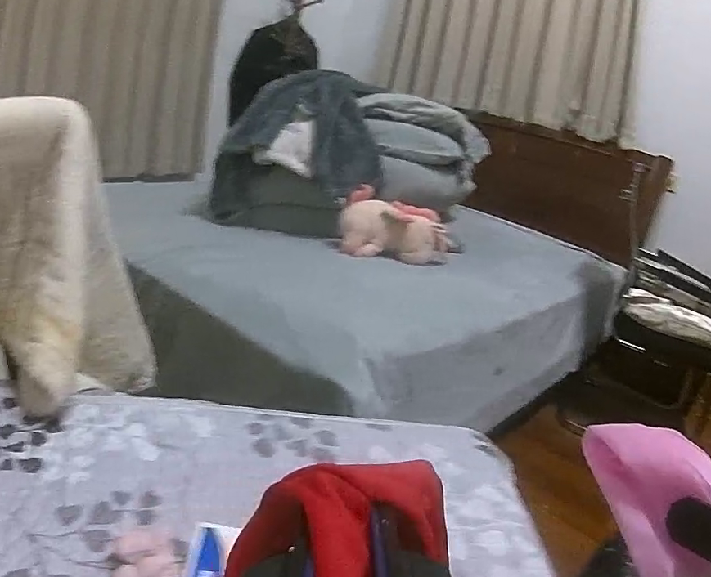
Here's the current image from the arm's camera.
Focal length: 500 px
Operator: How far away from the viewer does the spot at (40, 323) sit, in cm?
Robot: About 39.8 cm from the camera.
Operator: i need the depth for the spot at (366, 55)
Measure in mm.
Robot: The camera is 3088 mm from the spot at (366, 55).
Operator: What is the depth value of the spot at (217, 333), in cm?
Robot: 87.7 cm or so.
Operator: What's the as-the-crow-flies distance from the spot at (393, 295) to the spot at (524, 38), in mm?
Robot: Around 2091 mm, point to point.
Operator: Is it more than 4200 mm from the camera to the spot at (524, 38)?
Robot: No
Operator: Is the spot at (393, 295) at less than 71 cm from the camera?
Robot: No
